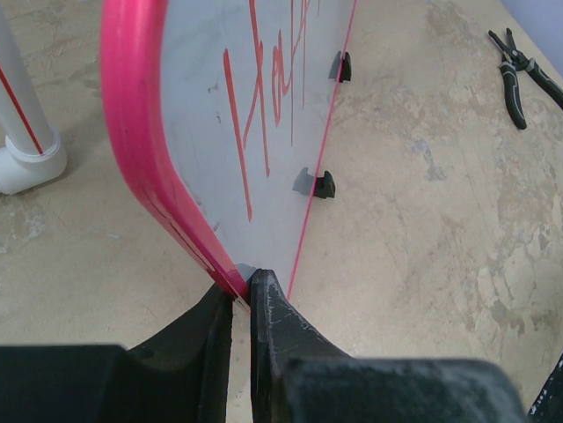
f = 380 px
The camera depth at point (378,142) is 42.9cm.
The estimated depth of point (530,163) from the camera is 51.2cm.
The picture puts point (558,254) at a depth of 47.7cm.
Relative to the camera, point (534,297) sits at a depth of 44.1cm.
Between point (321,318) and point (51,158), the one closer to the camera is point (51,158).
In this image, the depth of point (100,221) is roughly 29.8cm.
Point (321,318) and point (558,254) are 34.0cm apart.
